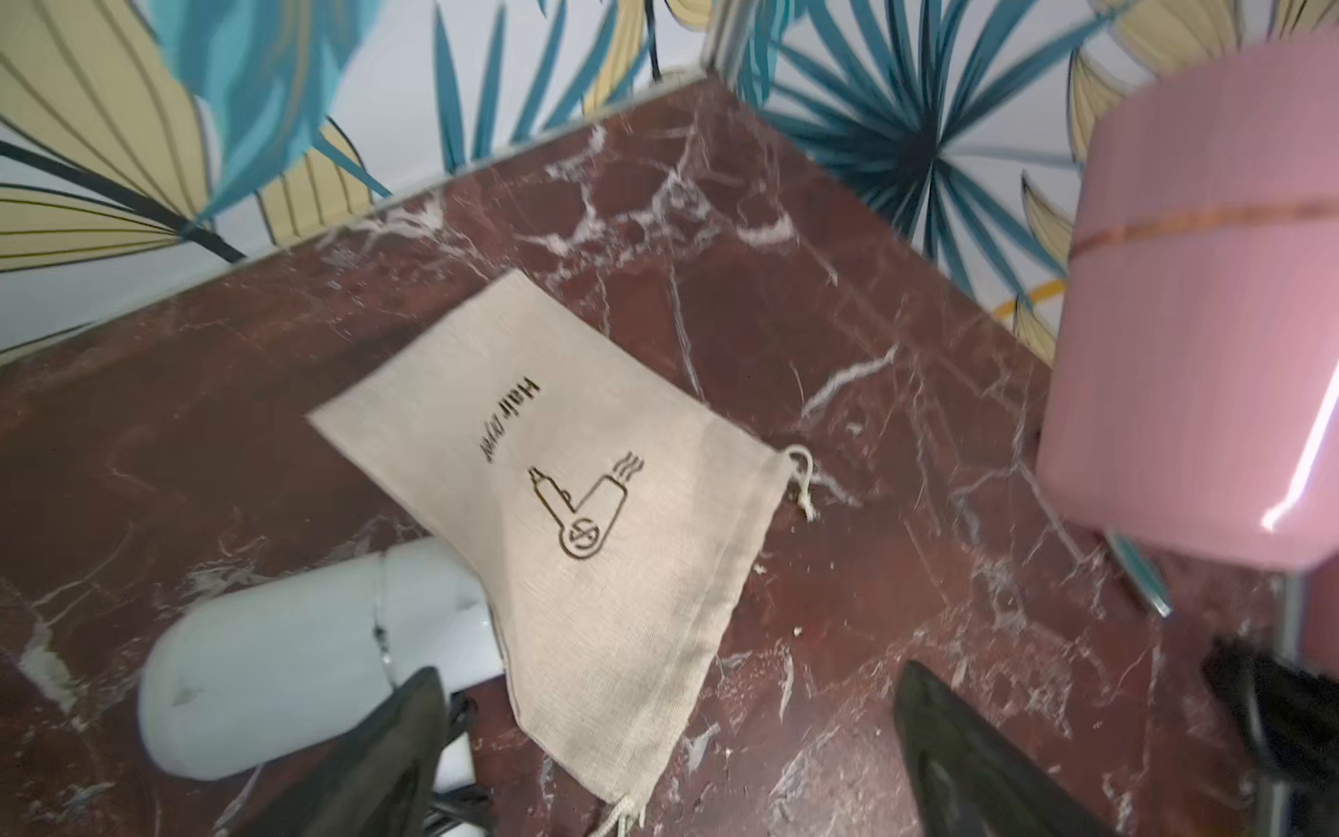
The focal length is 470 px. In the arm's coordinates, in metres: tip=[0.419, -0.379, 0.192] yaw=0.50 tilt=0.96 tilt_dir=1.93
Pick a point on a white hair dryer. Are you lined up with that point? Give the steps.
White hair dryer: pixel (311, 651)
Spot straight below the gripper: (606, 677)
Gap right in the picture ≈ -0.118 m
Gap up in the picture ≈ 0.009 m
Picture right, in the arm's axes = (cos(yaw), sin(yaw)) = (cos(0.50), sin(0.50)) = (0.878, 0.479)
Picture up, in the arm's axes = (-sin(yaw), cos(yaw)) = (-0.479, 0.878)
Move = gap right × picture right + gap up × picture up = -0.118 × (0.878, 0.479) + 0.009 × (-0.479, 0.878) = (-0.108, -0.049) m
New position = tip + move = (0.419, -0.379) + (-0.108, -0.049) = (0.311, -0.428) m
Distance to move = √((-0.108)² + (-0.049)²) = 0.119 m
Lined up (within 0.02 m)? 0.119 ≥ 0.02, so no
